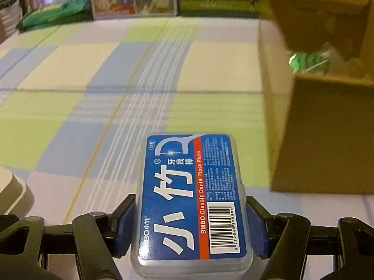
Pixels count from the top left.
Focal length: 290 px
Prompt: 0.03 m wide hole, the blue label at pixel (191, 201) pass or not
(Y/N)
Response: N

Prompt: What's nearer the camera in this picture, the open brown cardboard box at pixel (366, 143) or the blue label at pixel (191, 201)?
Response: blue label

Prompt: Could you work out the distance between the open brown cardboard box at pixel (366, 143) and the blue label at pixel (191, 201)? [metres] Number only.
Response: 0.18

